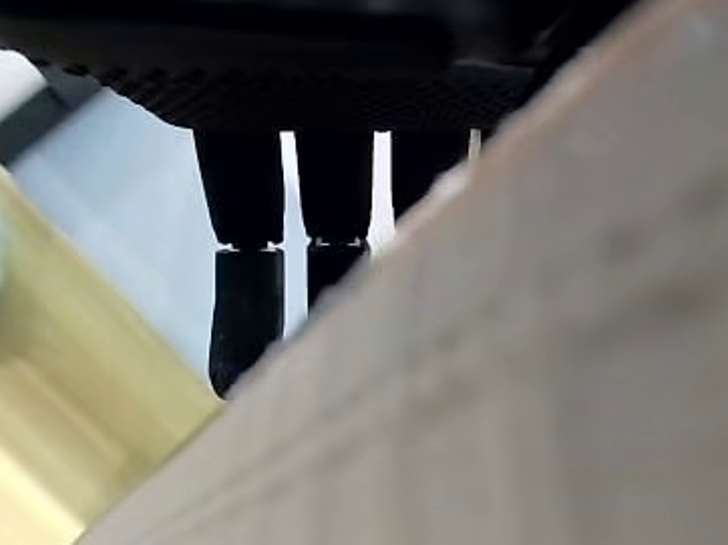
> Estimate the real-world distance between the point at column 242, row 71 and the point at column 566, row 17. No need to be exact.
3 cm
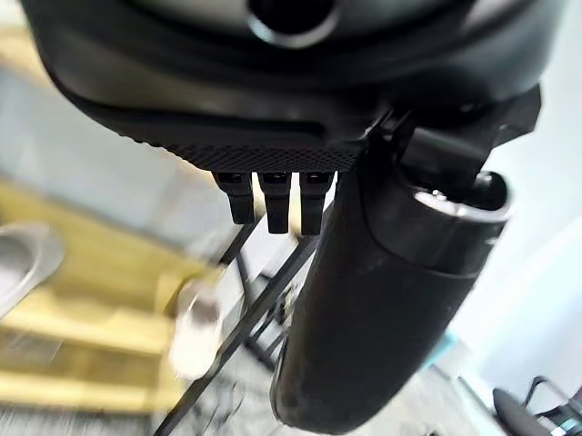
> Estimate the real-world distance between the point at column 382, row 381 and the point at column 196, row 241. No need to be exact.
75 cm
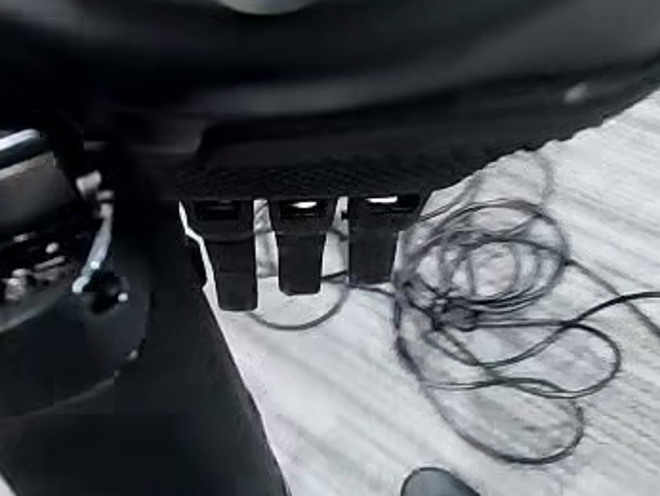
> Estimate the real-world distance between the point at column 245, row 435 and the point at column 578, row 298. No need to be exact.
60 cm
